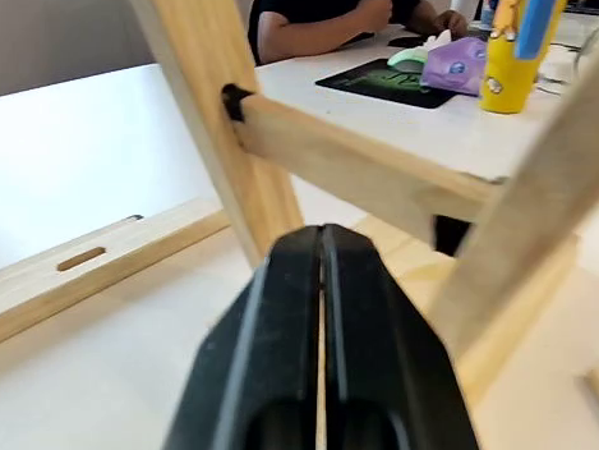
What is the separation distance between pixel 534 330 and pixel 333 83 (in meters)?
0.597

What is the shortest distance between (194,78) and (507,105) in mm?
574

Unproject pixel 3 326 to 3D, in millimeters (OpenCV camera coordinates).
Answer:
(-180, 62, 241)

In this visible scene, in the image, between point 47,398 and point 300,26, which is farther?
point 300,26

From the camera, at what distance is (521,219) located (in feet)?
0.295

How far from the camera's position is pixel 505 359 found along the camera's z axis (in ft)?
0.727

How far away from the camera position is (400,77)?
0.773 m

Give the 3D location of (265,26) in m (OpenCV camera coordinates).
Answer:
(-0.081, -0.467, 0.916)

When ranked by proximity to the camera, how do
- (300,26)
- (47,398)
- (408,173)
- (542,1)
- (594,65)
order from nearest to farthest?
(594,65) < (408,173) < (47,398) < (542,1) < (300,26)

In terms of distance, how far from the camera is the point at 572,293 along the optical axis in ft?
0.874

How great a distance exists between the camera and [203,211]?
0.330 meters

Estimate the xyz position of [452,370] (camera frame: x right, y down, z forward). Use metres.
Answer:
(0.025, 0.024, 0.062)

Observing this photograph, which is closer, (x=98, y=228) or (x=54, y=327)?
(x=54, y=327)

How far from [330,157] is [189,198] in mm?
272

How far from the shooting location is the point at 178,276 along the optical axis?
28.8 cm

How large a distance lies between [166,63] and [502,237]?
0.426 feet

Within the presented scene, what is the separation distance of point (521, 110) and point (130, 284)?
60.5 centimetres

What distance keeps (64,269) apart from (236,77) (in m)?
0.206

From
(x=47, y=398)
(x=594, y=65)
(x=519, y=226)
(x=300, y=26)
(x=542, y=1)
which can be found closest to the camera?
(x=594, y=65)

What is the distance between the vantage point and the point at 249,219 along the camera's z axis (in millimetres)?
181

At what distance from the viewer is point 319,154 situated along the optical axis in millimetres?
139

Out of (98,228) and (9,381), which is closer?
(9,381)

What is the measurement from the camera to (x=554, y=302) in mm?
259
